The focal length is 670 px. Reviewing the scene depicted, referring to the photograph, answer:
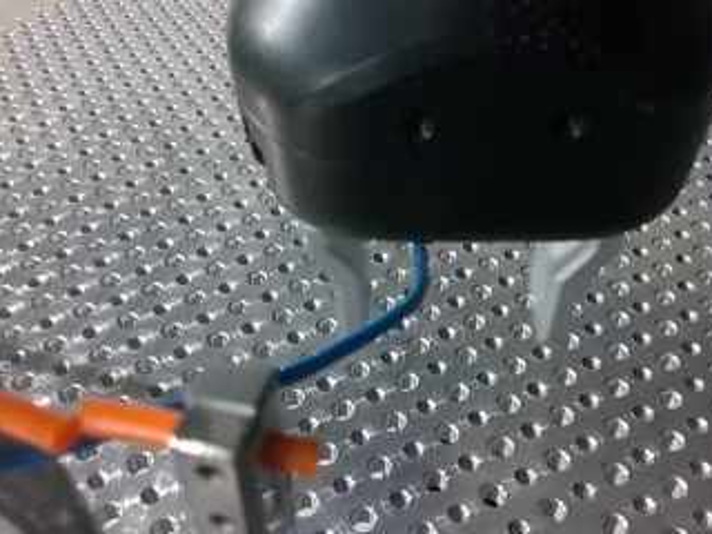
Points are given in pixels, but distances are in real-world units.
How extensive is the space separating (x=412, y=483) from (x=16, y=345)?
0.552 ft

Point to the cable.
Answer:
(392,319)

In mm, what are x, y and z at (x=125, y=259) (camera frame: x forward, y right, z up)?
(322, -106, 3)

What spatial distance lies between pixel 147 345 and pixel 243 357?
0.130ft

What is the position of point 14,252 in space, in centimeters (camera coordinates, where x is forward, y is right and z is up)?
(32.6, -15.7, 0.7)

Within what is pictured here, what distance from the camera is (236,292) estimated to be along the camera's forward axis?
0.997ft

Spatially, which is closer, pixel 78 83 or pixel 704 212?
pixel 704 212

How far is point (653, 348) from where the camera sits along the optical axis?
0.277 meters

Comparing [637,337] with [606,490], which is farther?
[637,337]

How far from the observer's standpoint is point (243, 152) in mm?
392

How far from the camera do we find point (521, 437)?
24.4 centimetres

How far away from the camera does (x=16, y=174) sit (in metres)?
0.374

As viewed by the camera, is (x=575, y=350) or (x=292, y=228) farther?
(x=292, y=228)

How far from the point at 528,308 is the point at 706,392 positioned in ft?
0.257

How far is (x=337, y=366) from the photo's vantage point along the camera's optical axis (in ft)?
0.889

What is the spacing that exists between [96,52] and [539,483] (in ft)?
1.379

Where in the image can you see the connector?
[216, 428]

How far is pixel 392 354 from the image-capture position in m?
0.277

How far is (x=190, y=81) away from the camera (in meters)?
0.457
